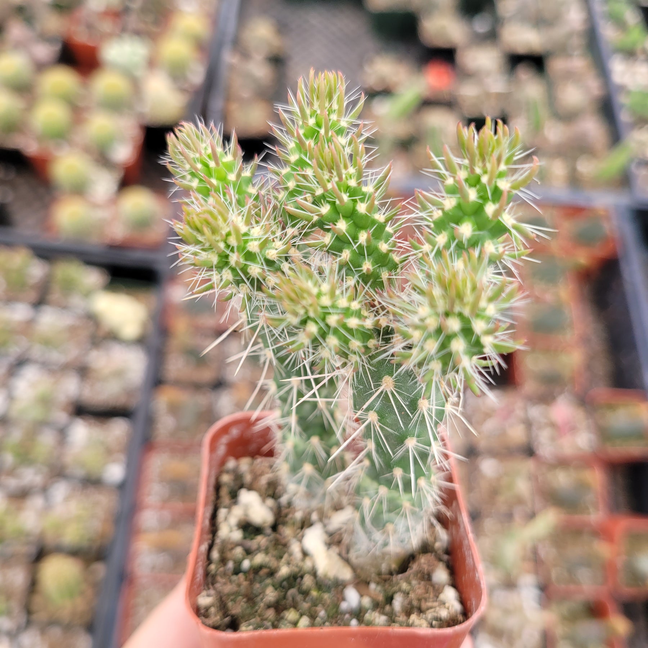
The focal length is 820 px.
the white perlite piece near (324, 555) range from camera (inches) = 7
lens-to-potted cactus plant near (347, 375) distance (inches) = 6
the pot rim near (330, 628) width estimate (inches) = 2
